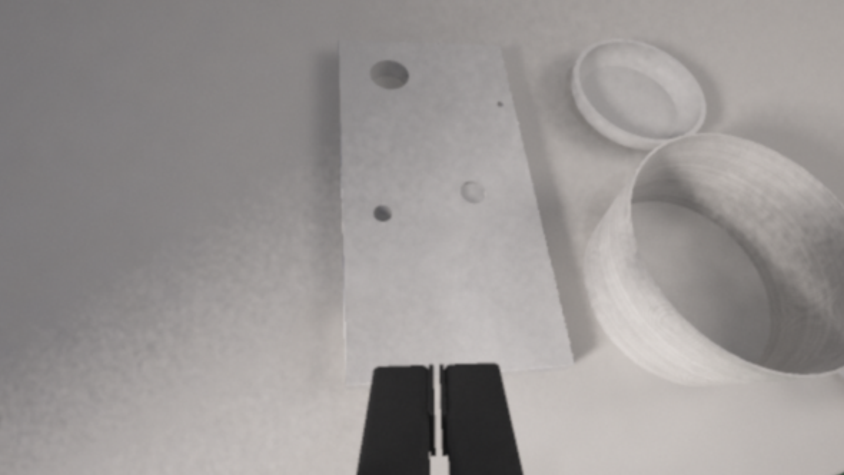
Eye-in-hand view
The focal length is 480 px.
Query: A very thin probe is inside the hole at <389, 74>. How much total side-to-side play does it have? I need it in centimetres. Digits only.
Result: 2.5
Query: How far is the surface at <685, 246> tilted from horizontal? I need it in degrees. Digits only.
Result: 0
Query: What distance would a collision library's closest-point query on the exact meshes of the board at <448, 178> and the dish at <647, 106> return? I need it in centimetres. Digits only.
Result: 4.3
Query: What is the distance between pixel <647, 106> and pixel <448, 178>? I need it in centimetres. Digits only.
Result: 16.7
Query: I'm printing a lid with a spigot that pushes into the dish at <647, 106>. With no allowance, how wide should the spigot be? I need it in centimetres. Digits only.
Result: 8.7
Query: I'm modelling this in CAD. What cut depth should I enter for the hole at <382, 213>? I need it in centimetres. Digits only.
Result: 1.0
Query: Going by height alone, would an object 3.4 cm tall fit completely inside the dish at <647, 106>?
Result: no
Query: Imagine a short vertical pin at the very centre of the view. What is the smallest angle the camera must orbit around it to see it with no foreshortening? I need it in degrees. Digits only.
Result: 64
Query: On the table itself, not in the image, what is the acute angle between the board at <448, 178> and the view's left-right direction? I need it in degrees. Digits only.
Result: 84
